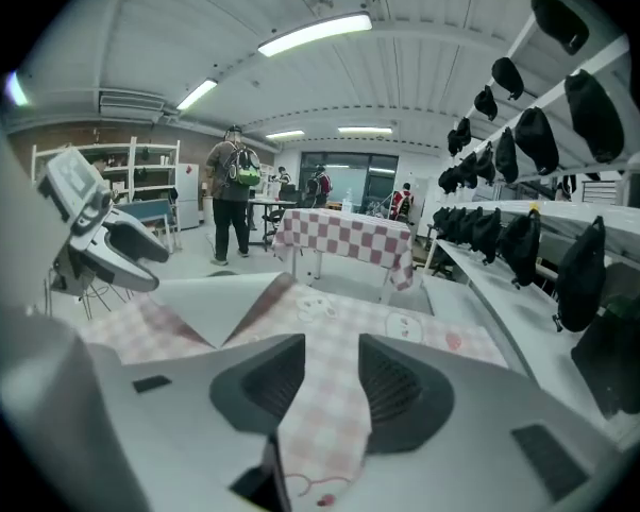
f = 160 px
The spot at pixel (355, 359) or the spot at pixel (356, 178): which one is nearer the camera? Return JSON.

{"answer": "spot at pixel (355, 359)"}

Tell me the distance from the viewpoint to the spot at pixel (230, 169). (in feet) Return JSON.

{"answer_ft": 4.7}

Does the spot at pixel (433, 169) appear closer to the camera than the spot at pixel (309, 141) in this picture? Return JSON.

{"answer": true}

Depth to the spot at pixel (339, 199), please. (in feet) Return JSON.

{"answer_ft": 15.8}

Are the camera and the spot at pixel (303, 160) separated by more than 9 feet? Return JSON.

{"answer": true}

